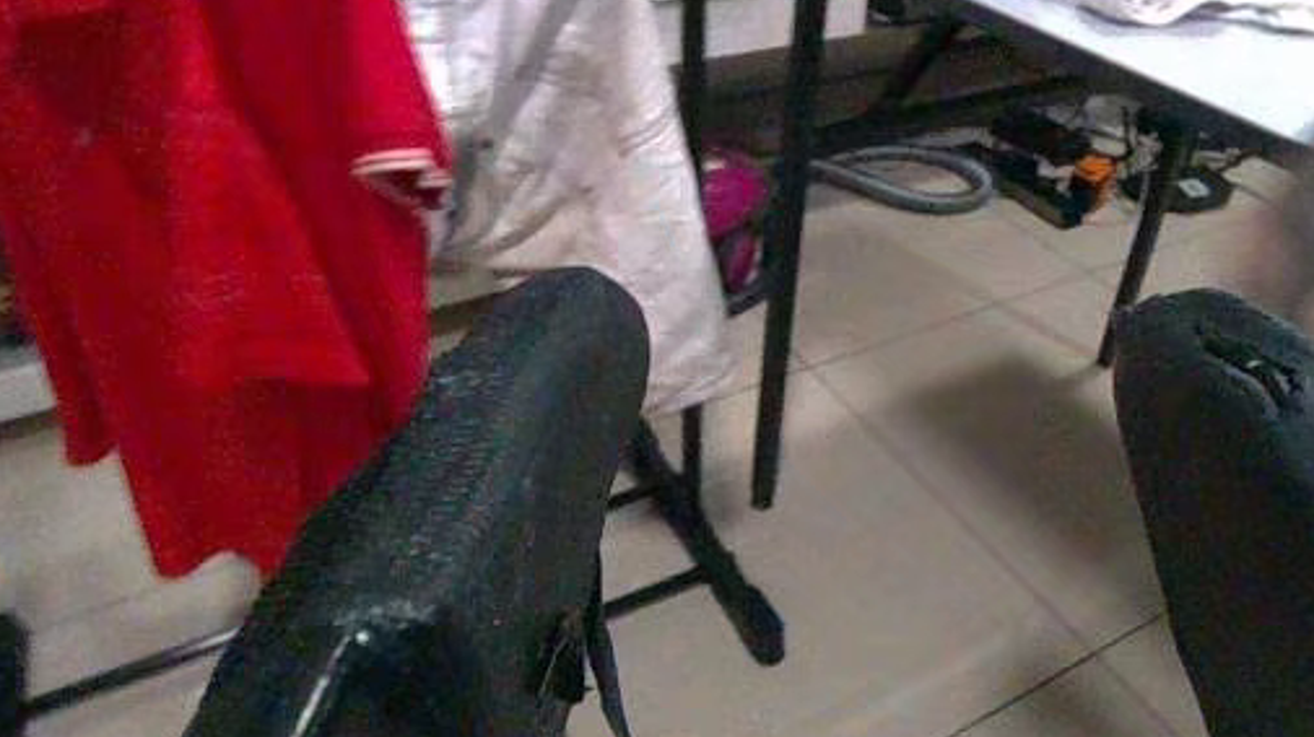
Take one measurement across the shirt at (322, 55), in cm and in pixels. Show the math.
True size ≈ 10.4 cm
Edges: (237, 98), (398, 18)
Size in the image = √((398 - 237)² + (98 - 18)²) = 180 px
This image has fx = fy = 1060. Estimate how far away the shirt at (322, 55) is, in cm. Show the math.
Depth = focal length · true size / size in the image = 1060 · 10.4 / 180 = 61.2 cm
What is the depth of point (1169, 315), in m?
0.090
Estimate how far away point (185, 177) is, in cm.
56.5
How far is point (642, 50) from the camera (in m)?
0.706
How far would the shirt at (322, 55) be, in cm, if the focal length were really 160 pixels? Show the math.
Depth = focal length · true size / size in the image = 160 · 10.4 / 180 = 9.2 cm
